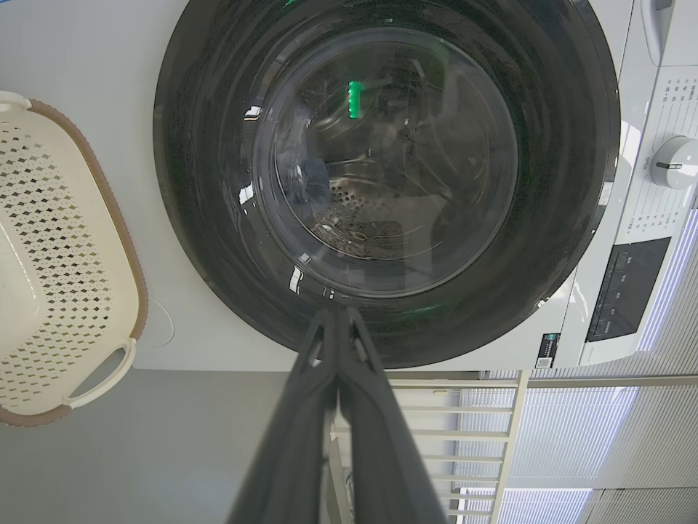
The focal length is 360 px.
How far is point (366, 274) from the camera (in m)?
0.47
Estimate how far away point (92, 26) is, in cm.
35.0
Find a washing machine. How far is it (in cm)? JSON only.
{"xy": [368, 155], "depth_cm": 41.7}
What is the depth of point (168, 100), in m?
0.34
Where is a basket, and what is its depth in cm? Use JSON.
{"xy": [16, 295], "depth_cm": 42.5}
